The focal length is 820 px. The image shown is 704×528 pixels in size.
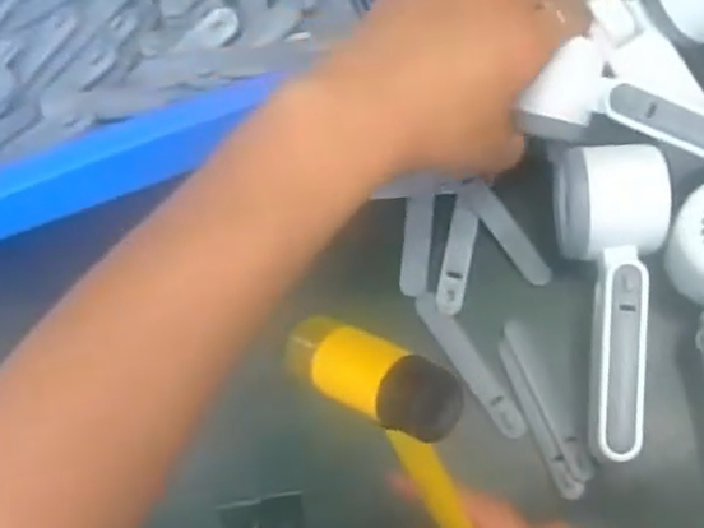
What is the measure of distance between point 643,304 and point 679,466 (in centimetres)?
9.3

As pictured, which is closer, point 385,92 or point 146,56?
point 385,92

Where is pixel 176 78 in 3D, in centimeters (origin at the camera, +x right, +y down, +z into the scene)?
(-8.7, -9.3, 45.4)

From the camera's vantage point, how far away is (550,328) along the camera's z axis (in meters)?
0.44

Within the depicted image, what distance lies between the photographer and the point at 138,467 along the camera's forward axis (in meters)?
0.30

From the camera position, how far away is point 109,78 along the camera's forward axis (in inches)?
18.16

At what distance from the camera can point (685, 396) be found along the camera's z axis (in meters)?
0.43

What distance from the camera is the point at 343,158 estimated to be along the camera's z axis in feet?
1.12

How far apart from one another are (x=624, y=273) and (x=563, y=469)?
10.7cm

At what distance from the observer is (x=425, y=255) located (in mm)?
464

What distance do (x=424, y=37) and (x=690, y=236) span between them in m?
0.17

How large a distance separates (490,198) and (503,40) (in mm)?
118

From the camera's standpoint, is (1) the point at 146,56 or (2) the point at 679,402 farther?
(1) the point at 146,56

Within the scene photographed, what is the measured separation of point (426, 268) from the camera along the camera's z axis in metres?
0.46

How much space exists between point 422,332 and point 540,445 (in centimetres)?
8.9

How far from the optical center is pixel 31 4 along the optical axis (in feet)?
1.58

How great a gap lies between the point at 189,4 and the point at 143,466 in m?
0.28

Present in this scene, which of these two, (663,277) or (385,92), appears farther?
(663,277)

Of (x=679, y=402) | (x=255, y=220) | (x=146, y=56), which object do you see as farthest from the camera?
(x=146, y=56)

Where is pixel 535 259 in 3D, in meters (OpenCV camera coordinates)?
(0.103, -0.003, 0.456)

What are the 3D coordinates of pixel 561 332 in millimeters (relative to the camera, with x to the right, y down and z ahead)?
(116, 37, 442)

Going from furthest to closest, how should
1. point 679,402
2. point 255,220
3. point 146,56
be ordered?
point 146,56 > point 679,402 > point 255,220

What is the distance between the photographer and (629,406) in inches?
15.47
